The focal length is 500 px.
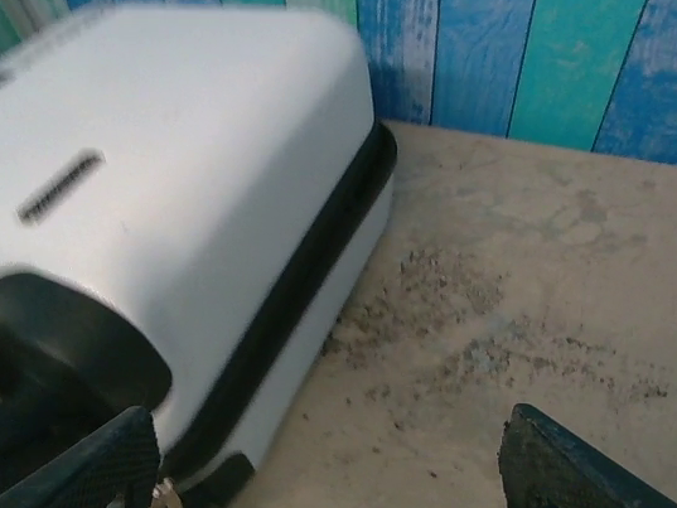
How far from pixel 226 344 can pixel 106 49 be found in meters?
0.254

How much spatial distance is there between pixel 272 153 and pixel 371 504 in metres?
0.252

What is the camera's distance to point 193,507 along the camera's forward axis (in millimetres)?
297

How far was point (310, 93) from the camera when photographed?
0.320 meters

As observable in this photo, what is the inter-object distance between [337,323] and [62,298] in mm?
274

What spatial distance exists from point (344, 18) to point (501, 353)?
419 millimetres

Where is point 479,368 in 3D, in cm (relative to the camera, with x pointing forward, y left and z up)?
(40.7, -11.6, -9.4)

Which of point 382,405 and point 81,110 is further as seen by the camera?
point 382,405

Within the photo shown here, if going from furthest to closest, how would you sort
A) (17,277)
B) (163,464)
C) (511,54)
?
(511,54) > (163,464) > (17,277)

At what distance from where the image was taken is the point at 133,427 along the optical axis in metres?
0.083

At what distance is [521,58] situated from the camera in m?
0.537

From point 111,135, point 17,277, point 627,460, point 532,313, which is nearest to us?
point 17,277

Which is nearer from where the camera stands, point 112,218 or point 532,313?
point 112,218

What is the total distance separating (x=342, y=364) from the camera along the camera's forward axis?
1.383 feet

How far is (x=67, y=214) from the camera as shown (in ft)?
0.782

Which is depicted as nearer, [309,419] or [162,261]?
[162,261]

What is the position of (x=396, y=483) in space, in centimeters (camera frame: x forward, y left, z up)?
(35.6, -4.2, -16.7)

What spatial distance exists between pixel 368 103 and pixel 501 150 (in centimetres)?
24.3

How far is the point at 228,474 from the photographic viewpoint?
30.4 cm

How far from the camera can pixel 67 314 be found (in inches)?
7.85

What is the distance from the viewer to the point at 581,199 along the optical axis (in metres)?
0.515

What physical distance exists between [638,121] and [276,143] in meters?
0.436

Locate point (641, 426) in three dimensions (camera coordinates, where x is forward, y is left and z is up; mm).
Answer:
(365, -222, -127)
